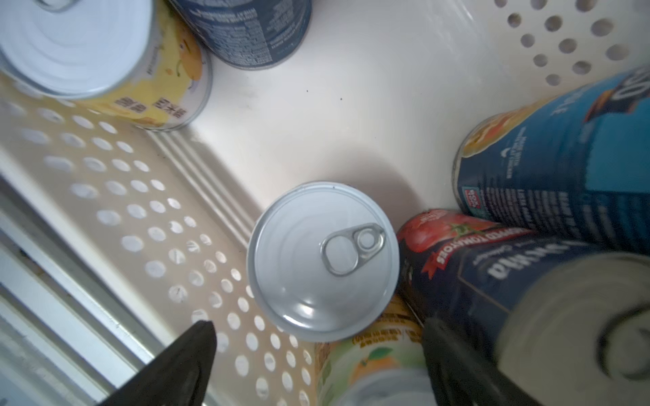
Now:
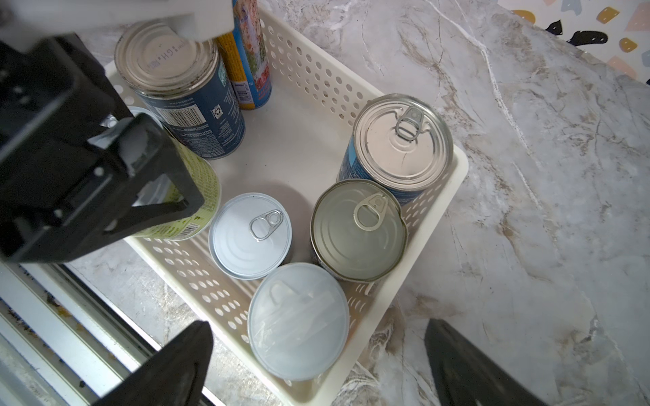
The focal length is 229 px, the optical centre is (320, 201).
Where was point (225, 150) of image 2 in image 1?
[273, 56]
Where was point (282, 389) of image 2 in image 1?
out of view
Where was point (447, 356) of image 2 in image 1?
on the gripper
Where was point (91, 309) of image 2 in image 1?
[81, 278]
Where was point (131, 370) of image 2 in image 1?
[141, 359]
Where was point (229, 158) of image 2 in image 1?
[276, 73]
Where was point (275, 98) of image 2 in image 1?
out of view
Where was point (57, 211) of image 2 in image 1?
moved
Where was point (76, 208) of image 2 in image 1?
moved
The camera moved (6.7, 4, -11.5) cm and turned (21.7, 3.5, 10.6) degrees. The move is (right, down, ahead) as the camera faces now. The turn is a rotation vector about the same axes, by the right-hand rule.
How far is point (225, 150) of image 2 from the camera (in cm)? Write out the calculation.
Match in image 1: (273, 56)
Lens distortion: small, but non-square pixels can throw off triangulation
Estimated depth ~ 28.3 cm
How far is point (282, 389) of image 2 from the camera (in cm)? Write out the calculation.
Match in image 1: out of view, so can't triangulate
Estimated depth ~ 16.2 cm
